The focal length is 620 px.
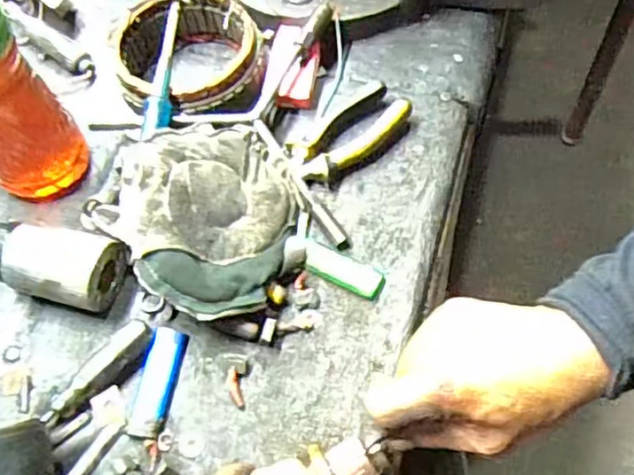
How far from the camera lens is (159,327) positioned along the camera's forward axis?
1.544 feet

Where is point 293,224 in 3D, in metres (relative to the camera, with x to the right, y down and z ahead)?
(-0.019, -0.010, 0.502)

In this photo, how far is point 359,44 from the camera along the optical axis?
0.576 metres

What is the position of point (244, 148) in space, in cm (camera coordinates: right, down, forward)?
(-5.8, -7.1, 49.7)

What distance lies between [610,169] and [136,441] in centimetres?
135.6

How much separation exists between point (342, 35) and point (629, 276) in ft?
1.113

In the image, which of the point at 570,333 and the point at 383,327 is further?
the point at 383,327

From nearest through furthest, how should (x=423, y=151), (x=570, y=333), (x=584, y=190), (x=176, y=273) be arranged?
(x=570, y=333) → (x=176, y=273) → (x=423, y=151) → (x=584, y=190)

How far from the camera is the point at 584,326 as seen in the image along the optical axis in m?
0.345

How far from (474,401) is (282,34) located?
0.383 metres

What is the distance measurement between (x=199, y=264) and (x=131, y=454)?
0.456ft

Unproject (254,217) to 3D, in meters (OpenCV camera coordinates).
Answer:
(-0.048, -0.015, 0.484)

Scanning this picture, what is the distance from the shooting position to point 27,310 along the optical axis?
48.3 centimetres

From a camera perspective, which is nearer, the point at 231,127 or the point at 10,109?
the point at 10,109

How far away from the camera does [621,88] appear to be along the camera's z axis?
4.887 feet

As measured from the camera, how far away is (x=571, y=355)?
337 millimetres

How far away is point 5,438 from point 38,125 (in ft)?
0.756

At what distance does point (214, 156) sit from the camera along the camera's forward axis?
0.484 meters

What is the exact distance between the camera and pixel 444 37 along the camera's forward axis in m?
0.576

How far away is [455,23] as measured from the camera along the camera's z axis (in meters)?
0.583

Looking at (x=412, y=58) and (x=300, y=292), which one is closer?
(x=300, y=292)

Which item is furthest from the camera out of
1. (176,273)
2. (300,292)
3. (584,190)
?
(584,190)

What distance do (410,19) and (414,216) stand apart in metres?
0.203
